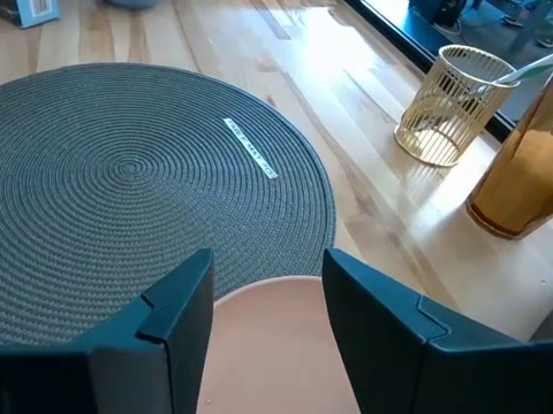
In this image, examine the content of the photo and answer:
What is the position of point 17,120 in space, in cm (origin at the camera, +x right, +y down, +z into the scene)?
(-24.4, -8.2, 33.1)

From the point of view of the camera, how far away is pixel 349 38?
0.606 metres

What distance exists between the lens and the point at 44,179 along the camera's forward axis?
293 millimetres

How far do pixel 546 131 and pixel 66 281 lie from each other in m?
0.371

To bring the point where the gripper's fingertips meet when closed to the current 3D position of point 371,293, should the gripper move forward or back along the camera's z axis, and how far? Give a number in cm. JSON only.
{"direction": "back", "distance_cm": 2.8}

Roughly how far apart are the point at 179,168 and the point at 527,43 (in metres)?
3.752

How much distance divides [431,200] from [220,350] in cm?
25.6

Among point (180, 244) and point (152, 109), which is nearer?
point (180, 244)

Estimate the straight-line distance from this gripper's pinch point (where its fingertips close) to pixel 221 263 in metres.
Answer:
0.175

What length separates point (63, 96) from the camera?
369mm

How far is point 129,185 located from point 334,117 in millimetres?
250

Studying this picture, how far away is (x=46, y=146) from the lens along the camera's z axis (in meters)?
0.317

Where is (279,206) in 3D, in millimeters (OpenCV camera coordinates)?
(2, -1, 330)

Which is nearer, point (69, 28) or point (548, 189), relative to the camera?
point (548, 189)

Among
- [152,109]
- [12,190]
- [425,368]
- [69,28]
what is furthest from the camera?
[69,28]

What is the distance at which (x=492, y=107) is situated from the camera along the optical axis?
0.381 metres

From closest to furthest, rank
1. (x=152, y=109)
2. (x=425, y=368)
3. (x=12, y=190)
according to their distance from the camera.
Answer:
1. (x=425, y=368)
2. (x=12, y=190)
3. (x=152, y=109)

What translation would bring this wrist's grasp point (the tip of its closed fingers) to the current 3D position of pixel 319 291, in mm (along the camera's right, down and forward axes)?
(28, 39, 149)

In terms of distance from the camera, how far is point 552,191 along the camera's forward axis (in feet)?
1.046

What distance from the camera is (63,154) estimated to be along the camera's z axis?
0.315 metres

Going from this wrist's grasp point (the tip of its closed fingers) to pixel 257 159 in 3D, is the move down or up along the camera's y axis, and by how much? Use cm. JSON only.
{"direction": "up", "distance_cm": 6.5}

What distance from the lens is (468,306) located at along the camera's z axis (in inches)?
11.92

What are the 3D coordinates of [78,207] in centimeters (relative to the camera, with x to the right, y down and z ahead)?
(-15.6, 0.0, 28.2)

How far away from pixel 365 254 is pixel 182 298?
0.260 meters

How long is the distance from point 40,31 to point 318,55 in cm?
37.0

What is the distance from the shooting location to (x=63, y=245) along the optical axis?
258 millimetres
